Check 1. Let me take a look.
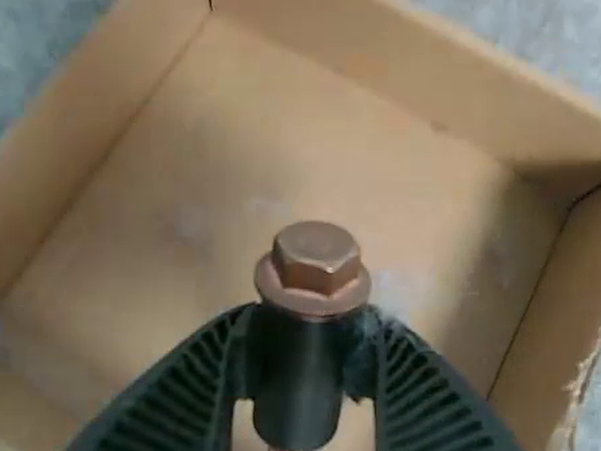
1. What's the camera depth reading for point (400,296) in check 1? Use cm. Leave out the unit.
19.6
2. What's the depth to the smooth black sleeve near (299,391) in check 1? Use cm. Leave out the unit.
11.7
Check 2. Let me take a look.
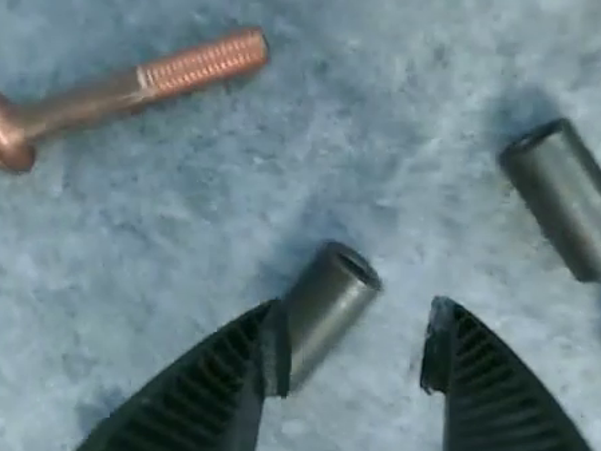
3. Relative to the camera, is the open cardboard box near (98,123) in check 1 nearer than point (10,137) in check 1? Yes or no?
no
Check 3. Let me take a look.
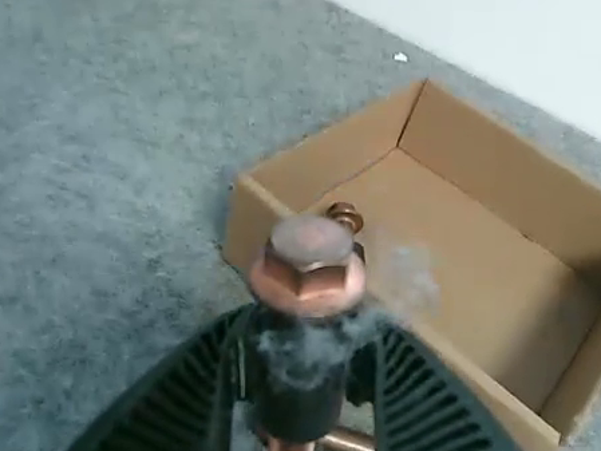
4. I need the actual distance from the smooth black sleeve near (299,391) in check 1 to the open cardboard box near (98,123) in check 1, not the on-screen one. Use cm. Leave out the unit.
11.0
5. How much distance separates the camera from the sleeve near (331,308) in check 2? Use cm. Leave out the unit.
14.2
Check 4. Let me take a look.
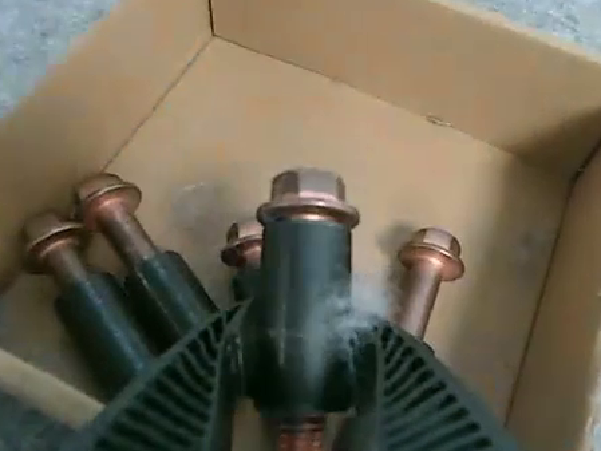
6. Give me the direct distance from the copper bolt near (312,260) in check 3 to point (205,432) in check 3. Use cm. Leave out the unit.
3.0
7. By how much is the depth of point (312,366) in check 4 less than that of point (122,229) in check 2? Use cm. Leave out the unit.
4.9
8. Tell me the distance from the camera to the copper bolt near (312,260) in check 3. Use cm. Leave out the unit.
9.7
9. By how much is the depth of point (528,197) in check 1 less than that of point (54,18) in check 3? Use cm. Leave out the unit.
17.3
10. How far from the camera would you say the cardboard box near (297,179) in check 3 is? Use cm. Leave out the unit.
28.6
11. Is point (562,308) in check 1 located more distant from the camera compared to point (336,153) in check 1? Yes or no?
no
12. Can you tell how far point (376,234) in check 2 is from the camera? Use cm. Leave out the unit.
14.7
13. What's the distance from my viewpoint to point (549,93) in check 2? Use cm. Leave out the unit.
13.3
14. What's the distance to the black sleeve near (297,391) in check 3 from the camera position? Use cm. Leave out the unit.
11.1
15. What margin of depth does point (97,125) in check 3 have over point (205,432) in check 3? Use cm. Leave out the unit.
23.0
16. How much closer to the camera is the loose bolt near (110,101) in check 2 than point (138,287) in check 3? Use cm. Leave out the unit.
12.0
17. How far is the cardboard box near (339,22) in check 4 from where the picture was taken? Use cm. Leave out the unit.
20.2
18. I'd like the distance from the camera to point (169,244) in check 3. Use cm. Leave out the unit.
28.1
